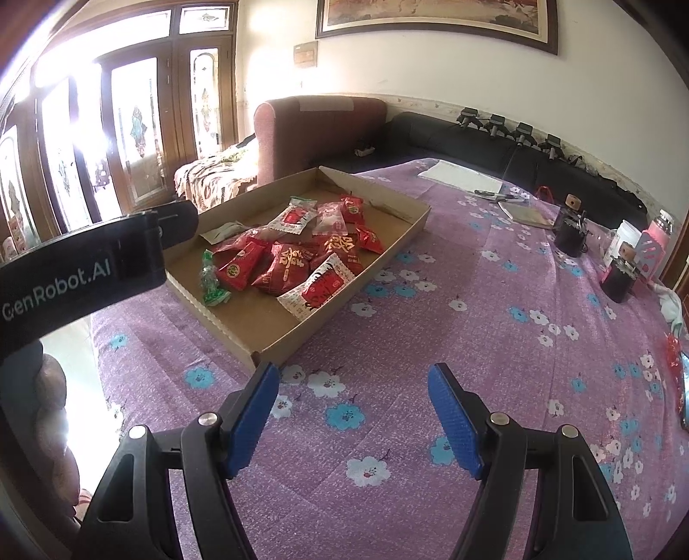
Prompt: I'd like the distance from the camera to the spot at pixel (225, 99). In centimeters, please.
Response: It's roughly 226.9 cm from the lens.

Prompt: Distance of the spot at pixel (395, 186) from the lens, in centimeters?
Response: 47.5 cm.

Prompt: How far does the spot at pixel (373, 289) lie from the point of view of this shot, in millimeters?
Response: About 261 mm from the camera.

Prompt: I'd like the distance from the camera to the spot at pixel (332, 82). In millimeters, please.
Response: Estimated at 1736 mm.

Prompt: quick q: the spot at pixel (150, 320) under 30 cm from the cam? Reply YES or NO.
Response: YES.

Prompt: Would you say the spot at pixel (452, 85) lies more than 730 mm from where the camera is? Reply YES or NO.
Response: YES.

